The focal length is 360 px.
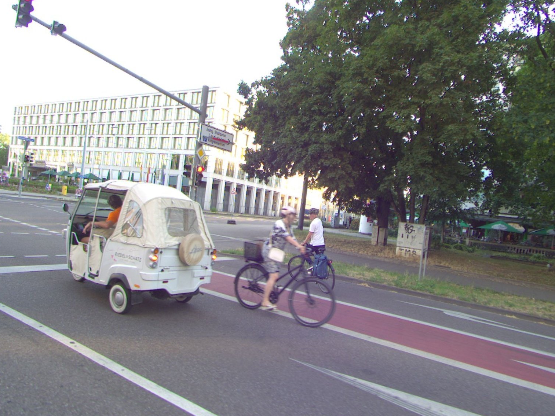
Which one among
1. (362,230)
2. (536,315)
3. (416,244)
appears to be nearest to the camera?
(536,315)

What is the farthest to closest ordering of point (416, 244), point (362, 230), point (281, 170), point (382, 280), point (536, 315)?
point (362, 230) > point (281, 170) > point (416, 244) > point (382, 280) > point (536, 315)

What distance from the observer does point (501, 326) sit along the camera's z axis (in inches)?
283

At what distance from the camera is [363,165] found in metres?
19.9

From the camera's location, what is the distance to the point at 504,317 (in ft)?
27.1

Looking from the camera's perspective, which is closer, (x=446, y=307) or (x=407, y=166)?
(x=446, y=307)

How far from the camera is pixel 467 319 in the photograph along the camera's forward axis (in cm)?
752

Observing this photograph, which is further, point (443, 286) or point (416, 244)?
point (416, 244)

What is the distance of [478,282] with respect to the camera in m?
12.8

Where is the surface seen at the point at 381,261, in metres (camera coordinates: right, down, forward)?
(4.53, 2.25, 15.78)

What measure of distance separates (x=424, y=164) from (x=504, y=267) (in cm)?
667

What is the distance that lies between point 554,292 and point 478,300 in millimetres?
5444

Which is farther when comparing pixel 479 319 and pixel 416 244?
pixel 416 244

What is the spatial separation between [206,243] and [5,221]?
12781 millimetres

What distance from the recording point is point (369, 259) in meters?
16.0

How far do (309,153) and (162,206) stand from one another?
10029 mm

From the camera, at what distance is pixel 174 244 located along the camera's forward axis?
4.78m

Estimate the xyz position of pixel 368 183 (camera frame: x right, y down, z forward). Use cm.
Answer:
(513, -131, 2059)

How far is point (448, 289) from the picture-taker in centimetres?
1008

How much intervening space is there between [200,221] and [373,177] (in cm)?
1444

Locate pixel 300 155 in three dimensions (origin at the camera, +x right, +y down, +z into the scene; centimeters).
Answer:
(97, -211, 1539)

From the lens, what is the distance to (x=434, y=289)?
401 inches

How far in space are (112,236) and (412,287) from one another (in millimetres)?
7861
